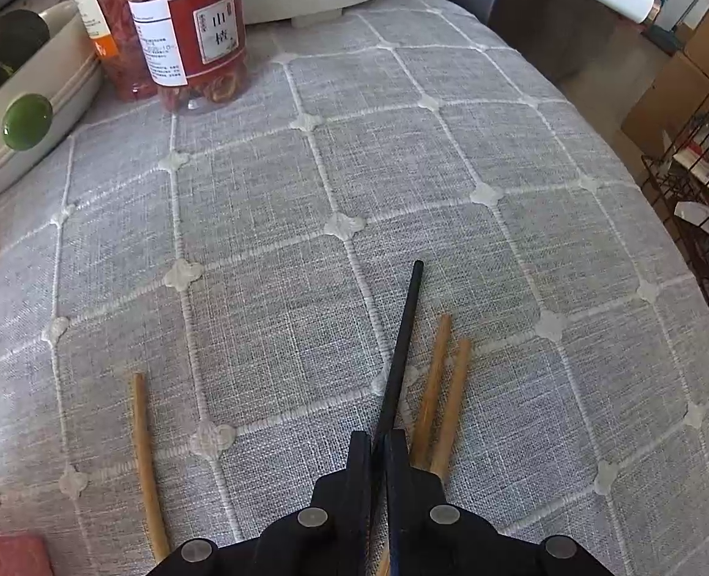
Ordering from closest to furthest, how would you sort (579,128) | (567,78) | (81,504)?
(81,504) → (579,128) → (567,78)

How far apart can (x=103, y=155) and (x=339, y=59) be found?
159mm

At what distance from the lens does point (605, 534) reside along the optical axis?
10.5 centimetres

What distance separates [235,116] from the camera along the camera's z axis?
0.629ft

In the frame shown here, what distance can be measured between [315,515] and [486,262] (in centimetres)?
12.4

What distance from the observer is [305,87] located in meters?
0.20

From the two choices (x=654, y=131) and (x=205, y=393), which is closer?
(x=205, y=393)

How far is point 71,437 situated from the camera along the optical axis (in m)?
0.12

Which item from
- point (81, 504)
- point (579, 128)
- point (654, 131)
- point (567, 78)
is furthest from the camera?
point (567, 78)

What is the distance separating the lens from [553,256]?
160mm

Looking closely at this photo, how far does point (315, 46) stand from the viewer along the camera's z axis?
0.732 feet

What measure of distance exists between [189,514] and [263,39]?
28.9cm

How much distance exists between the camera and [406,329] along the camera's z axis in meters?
0.14

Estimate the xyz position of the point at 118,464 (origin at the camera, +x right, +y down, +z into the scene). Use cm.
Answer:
(-9.5, 6.5, 11.5)

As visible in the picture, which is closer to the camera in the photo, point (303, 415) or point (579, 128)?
point (303, 415)

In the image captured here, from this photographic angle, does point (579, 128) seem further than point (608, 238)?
Yes

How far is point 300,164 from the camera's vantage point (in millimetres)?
176

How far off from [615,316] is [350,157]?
0.492 ft

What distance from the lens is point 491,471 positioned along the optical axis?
4.71 inches

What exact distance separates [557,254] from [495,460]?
10.0 centimetres

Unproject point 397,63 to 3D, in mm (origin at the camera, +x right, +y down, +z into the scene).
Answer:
(26, -151, 217)

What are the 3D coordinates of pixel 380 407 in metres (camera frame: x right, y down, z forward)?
(0.009, 0.043, 0.130)

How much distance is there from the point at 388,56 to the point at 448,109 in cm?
6.6
